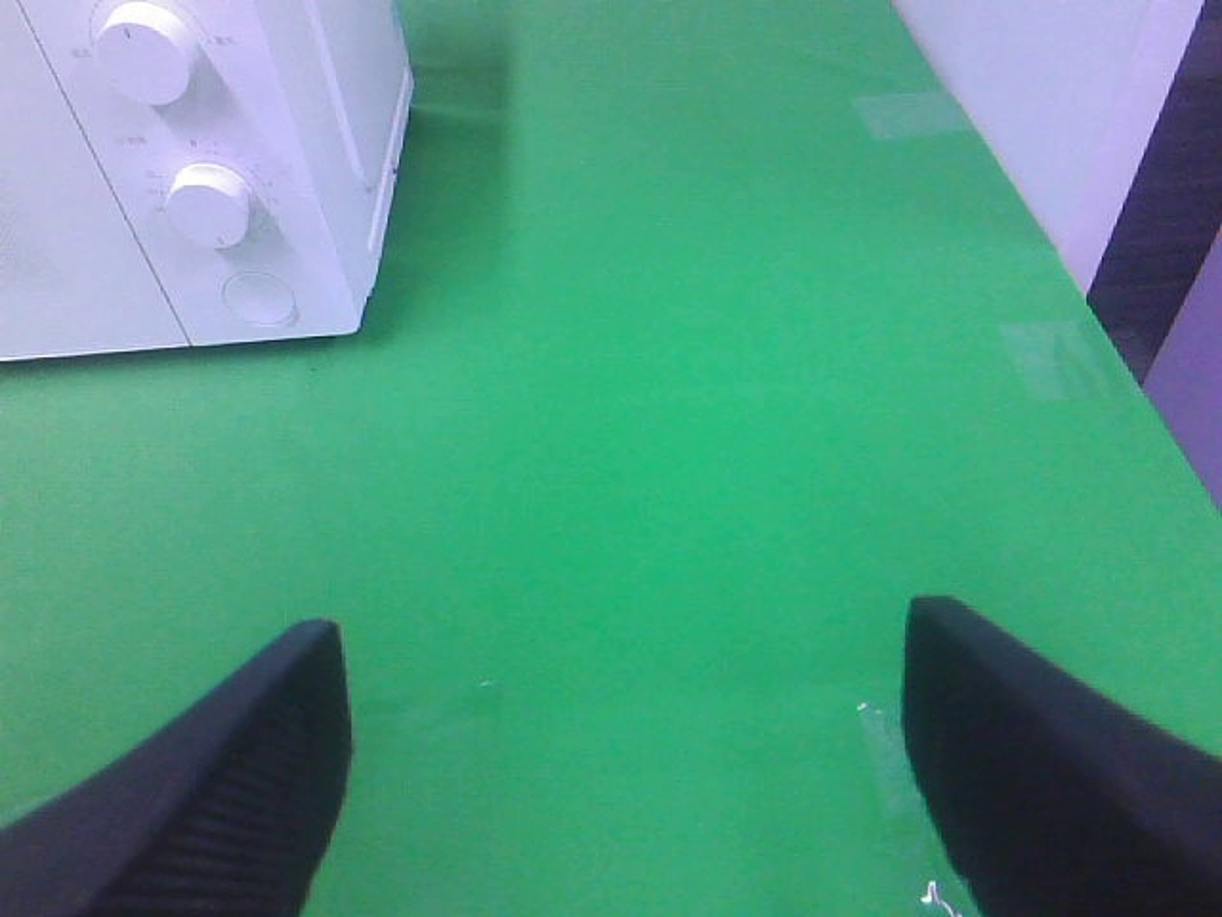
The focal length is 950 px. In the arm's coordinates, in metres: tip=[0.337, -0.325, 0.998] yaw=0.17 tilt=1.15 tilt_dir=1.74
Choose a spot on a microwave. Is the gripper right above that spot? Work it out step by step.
Microwave: at (193, 182)
Spot straight below the gripper: below the picture
Offset right in the picture: about -0.185 m
Offset up in the picture: about 0.329 m
Picture right, in the arm's axes = (cos(yaw), sin(yaw)) = (cos(0.17), sin(0.17)) = (0.986, 0.169)
Picture up, in the arm's axes = (-sin(yaw), cos(yaw)) = (-0.169, 0.986)
Move = offset right * picture right + offset up * picture up = -0.185 * (0.986, 0.169) + 0.329 * (-0.169, 0.986) = (-0.238, 0.293) m
Target = tip + move = (0.337, -0.325) + (-0.238, 0.293) = (0.099, -0.032) m
Distance to move = sqrt((-0.238)^2 + 0.293^2) = 0.377 m
Lined up (within 0.02 m)? 0.377 >= 0.02, so no
